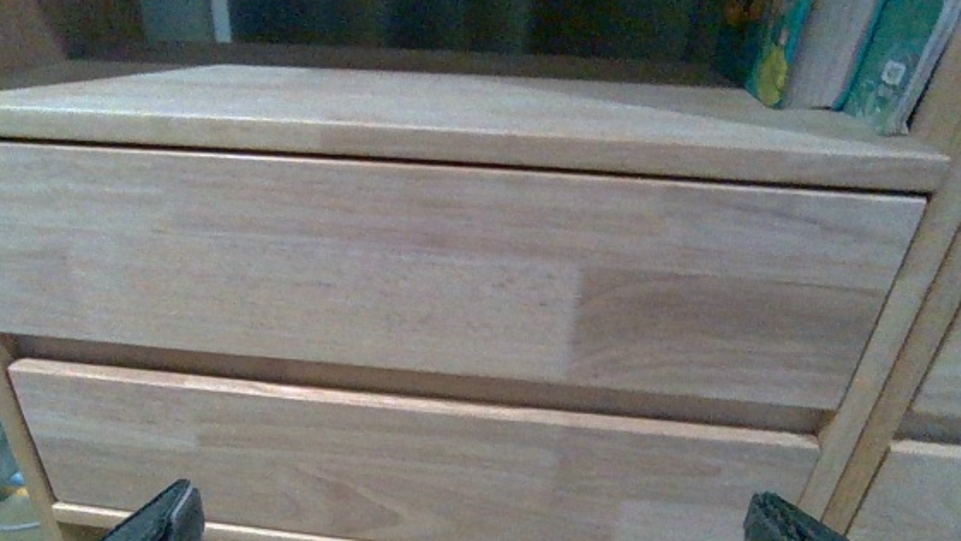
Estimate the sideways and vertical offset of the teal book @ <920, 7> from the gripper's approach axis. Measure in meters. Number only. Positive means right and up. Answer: [+0.253, +0.055]
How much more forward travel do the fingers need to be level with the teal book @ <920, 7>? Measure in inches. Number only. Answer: 12.5
